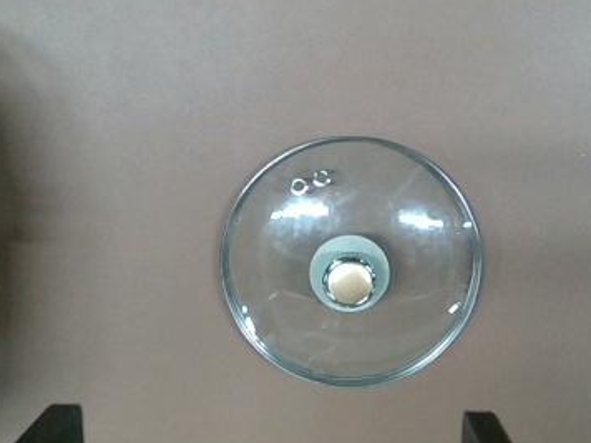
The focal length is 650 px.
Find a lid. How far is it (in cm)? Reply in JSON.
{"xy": [351, 254], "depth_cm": 55.2}
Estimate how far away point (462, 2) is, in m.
0.564
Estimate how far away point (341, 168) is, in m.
0.592
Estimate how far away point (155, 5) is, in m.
0.572
